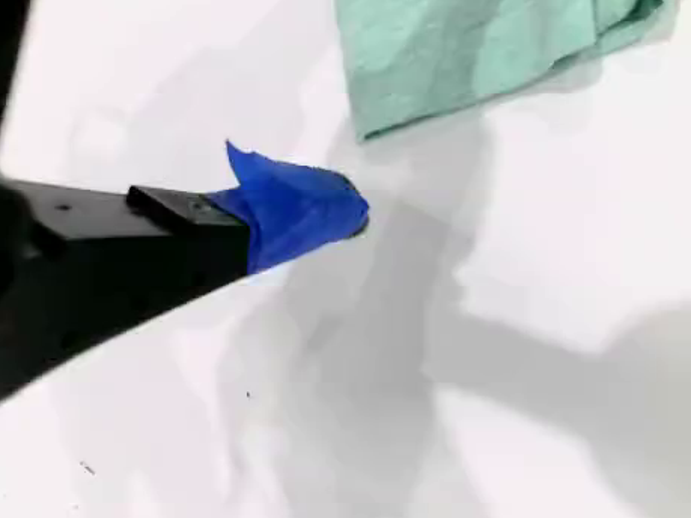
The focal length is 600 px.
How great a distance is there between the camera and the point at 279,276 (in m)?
0.133

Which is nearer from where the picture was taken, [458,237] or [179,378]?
[458,237]

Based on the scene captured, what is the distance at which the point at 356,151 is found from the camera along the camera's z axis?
0.119 meters

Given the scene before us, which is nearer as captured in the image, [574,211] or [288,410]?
[574,211]

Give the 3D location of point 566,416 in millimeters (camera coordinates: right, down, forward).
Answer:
(36, 26, 96)

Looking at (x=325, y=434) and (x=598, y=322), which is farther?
(x=325, y=434)

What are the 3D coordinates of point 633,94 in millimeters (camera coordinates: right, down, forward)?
(44, -25, 87)

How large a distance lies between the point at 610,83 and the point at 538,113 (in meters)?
0.012

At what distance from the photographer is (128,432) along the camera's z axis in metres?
0.172

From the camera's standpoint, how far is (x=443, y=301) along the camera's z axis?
0.358 feet

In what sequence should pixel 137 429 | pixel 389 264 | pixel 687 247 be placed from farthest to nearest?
pixel 137 429 > pixel 389 264 > pixel 687 247

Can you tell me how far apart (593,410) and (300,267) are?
6.5cm

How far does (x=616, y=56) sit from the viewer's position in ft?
0.289

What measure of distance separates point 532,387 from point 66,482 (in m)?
0.160

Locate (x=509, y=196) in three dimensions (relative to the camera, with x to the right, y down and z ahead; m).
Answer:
(0.028, -0.011, 0.100)

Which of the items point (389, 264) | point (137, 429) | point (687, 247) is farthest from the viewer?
point (137, 429)

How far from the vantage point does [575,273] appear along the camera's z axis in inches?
3.70

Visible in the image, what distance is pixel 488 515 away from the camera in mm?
105

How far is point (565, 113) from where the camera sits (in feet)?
0.307

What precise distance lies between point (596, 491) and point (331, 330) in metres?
0.058

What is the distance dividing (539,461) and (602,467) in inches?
0.41

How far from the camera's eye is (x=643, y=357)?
8.8 cm

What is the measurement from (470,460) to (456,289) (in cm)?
3.1
